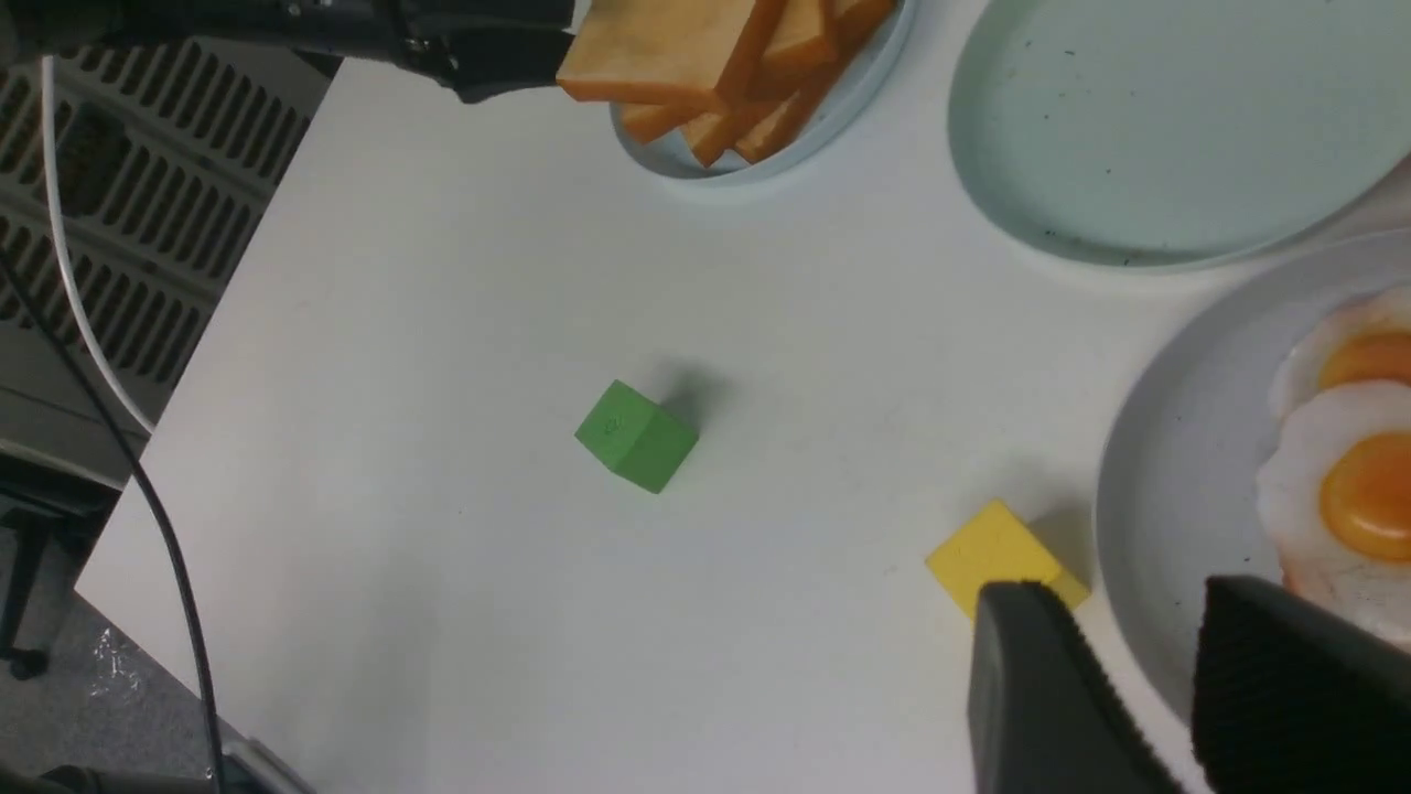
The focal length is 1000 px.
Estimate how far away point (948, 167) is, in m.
0.450
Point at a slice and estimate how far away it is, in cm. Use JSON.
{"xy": [664, 51], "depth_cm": 48.7}
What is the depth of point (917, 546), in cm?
39.0
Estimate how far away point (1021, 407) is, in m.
0.389
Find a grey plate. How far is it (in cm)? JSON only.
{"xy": [1193, 437], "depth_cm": 34.7}
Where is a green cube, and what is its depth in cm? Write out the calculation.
Position in the image: (634, 437)
Edges: (592, 410), (677, 467)
Size in the image = √((677 − 592)² + (467 − 410)²) = 102 px
Real size ≈ 4.7 cm
Distance from the camera = focal length × real size ÷ size in the image = 1000 × 4.7 ÷ 102 = 46.1 cm
